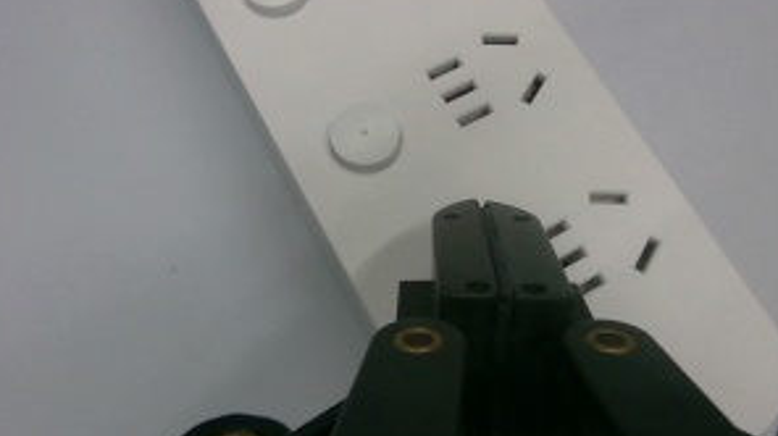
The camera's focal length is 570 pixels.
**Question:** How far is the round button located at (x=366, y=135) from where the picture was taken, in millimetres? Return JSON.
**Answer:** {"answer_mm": 116}

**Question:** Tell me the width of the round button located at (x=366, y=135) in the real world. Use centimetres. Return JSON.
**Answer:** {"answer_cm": 1.4}

